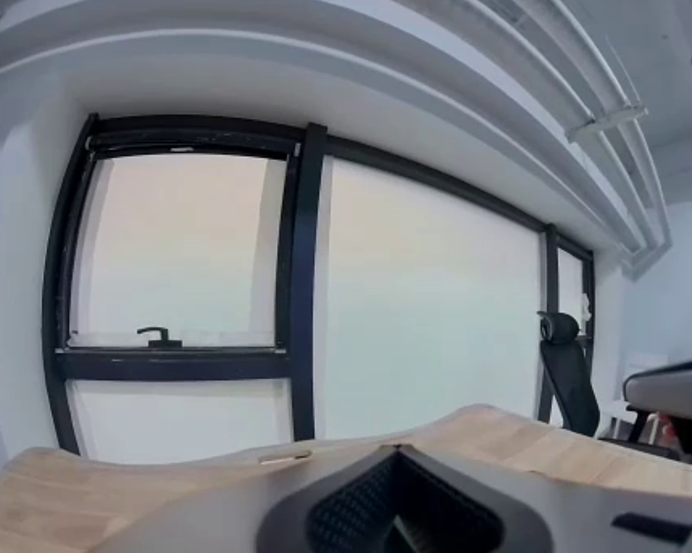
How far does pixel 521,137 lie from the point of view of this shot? 987mm
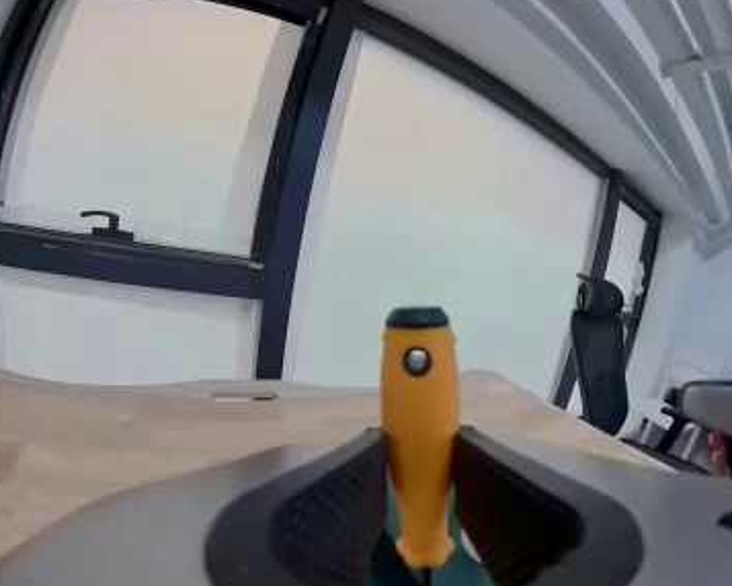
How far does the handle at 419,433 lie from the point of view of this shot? 96mm
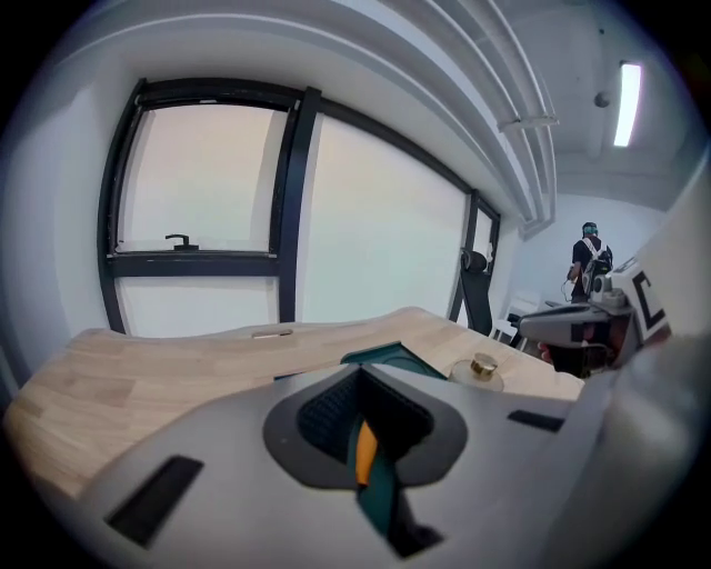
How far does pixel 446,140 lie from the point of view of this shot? 774mm
